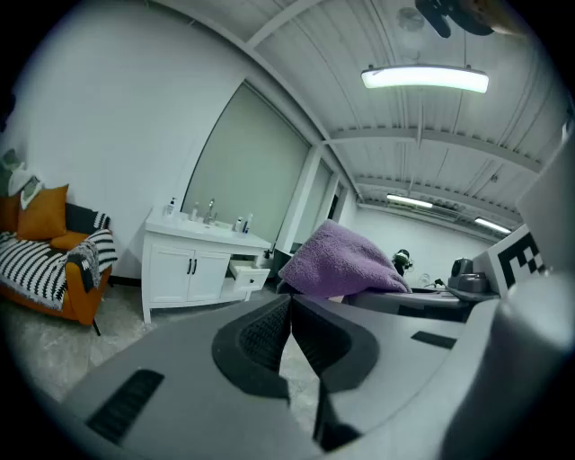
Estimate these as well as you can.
distance camera to the purple towel at (341, 263): 12 cm.
the surface at (358, 252) depth: 13 cm.
nearer of the surface at (246, 189) and the surface at (361, 340): The surface at (361, 340).
the surface at (371, 114) ↔ the surface at (361, 340) distance: 252 cm.
viewer distance to the surface at (214, 289): 100 cm.
